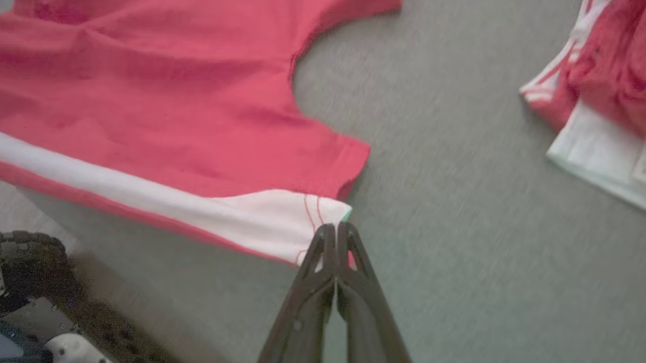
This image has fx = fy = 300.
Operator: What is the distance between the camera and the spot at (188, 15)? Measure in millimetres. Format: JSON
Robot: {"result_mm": 234}
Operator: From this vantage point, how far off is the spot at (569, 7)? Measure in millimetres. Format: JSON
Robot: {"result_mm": 230}
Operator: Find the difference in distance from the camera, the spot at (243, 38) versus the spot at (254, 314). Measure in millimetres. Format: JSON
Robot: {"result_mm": 38}
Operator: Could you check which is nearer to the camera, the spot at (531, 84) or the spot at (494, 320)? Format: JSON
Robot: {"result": "spot at (494, 320)"}
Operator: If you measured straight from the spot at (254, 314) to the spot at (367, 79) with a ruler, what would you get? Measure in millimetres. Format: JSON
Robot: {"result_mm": 176}
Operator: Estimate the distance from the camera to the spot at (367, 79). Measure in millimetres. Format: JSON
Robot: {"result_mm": 218}
